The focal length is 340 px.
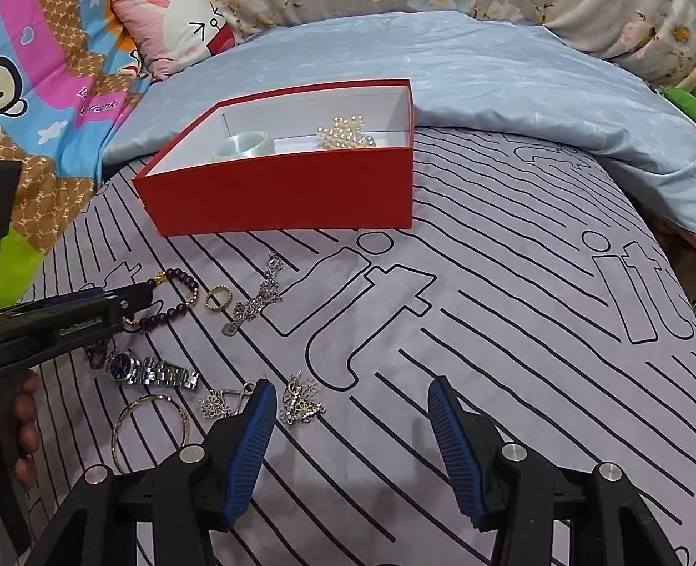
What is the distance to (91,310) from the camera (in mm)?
140

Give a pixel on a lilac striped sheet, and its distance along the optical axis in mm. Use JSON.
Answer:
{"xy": [517, 372], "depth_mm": 164}

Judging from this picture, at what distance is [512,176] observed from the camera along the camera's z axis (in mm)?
283

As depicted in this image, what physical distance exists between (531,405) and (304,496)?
0.12 m

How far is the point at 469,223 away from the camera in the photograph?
0.804ft

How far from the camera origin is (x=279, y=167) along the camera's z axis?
0.725ft

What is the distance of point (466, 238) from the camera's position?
0.774 ft

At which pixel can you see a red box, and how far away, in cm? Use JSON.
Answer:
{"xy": [289, 195], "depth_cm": 23.8}

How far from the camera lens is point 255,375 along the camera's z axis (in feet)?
0.61

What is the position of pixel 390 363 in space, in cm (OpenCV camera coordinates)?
(2.3, 4.3, 18.1)

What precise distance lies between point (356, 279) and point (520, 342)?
0.11 meters

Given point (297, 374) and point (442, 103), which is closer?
point (297, 374)

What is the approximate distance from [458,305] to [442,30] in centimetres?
89.0

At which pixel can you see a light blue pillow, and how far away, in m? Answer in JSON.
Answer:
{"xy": [517, 73], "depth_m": 0.444}

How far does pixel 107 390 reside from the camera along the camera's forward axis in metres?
0.19

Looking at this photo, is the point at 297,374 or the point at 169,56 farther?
the point at 169,56

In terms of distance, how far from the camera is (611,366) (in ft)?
0.51

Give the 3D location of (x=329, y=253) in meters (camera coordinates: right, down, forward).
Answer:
(-0.013, -0.021, 0.241)

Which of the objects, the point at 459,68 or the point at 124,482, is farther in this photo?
the point at 459,68

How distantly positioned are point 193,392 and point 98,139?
519mm
